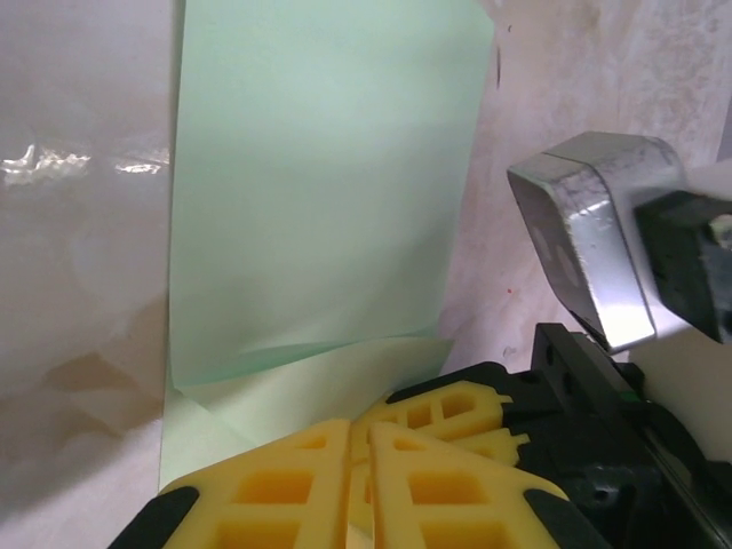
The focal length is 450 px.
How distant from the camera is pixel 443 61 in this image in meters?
0.132

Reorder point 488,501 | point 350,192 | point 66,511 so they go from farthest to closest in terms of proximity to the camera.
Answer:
1. point 350,192
2. point 66,511
3. point 488,501

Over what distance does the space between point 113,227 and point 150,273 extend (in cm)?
1.1

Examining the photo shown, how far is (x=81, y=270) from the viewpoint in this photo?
0.255 feet

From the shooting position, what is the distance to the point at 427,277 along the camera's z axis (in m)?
0.151

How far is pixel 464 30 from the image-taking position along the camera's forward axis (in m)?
0.136

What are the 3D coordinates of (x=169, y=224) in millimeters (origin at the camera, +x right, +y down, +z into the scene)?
(-37, -10, 87)

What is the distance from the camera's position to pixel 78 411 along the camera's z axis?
8.3 centimetres

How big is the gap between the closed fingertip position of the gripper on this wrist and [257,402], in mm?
32

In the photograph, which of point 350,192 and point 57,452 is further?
point 350,192

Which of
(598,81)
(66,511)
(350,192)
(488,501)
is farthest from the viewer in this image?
(598,81)

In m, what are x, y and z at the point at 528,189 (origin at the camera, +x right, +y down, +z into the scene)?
(0.037, -0.020, 0.098)

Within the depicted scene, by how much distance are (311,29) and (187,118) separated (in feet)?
0.119

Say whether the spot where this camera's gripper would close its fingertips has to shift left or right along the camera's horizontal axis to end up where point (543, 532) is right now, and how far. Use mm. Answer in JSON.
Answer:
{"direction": "right", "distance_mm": 22}

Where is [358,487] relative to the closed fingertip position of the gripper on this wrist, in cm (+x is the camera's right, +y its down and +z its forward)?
(-0.1, 1.4, 0.9)

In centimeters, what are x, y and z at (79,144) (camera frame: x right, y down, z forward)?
(-4.6, -2.2, 7.3)

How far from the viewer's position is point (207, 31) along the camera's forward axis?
3.29 inches

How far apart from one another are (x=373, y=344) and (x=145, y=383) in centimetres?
6.8

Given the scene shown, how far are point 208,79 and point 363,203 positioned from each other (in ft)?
0.166

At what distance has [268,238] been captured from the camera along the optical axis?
0.104 metres

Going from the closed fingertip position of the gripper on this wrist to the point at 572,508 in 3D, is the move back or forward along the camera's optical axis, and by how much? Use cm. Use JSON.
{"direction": "back", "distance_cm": 3.4}

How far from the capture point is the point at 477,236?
0.551 ft

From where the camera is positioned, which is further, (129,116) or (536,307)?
(536,307)

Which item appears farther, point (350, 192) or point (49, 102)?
point (350, 192)

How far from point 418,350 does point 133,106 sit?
0.113m

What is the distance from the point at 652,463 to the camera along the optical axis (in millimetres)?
89

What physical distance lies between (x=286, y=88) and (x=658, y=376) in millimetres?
111
